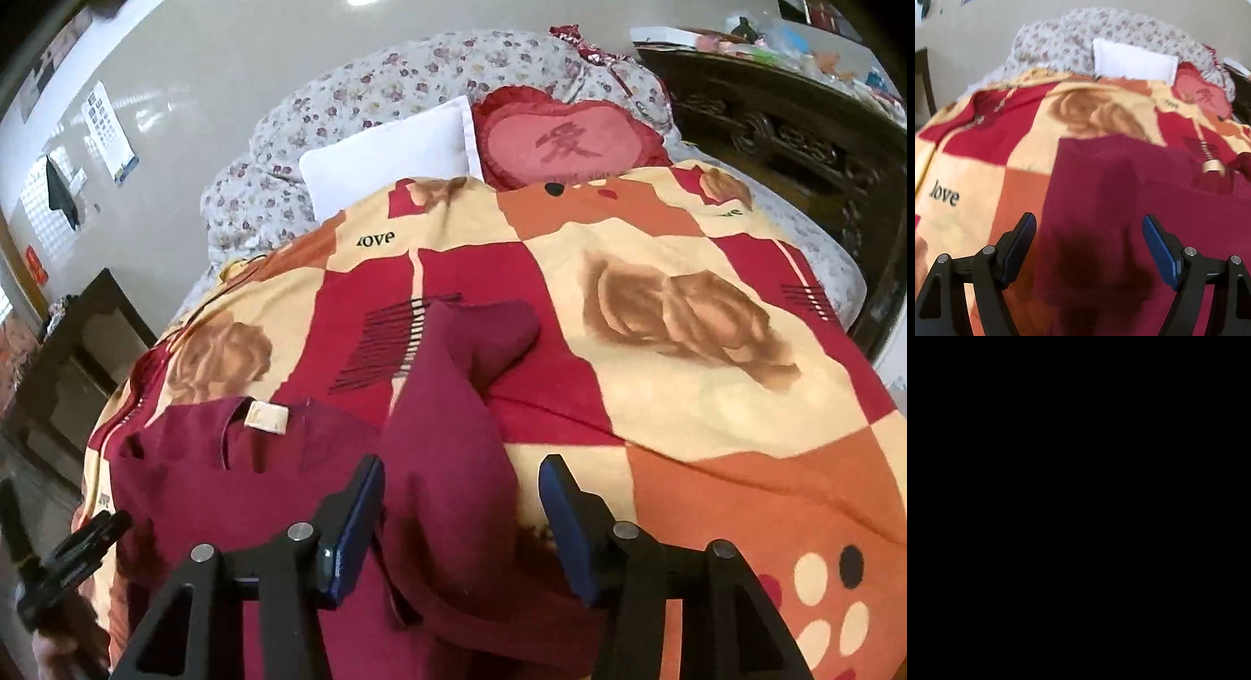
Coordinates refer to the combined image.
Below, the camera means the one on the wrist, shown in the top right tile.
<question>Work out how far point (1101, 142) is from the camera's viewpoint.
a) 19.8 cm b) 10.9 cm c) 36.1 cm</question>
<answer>a)</answer>
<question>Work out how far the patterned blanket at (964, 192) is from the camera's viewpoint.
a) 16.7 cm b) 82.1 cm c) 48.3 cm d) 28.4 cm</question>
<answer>a)</answer>
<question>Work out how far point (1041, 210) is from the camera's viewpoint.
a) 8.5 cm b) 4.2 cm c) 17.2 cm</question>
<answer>c)</answer>
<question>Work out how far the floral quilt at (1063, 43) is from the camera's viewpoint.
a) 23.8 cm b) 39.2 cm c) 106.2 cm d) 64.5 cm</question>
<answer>d)</answer>
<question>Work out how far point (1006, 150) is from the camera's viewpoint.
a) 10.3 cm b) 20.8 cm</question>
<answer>b)</answer>
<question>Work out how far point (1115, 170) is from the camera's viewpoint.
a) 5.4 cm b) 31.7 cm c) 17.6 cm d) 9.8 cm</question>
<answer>c)</answer>
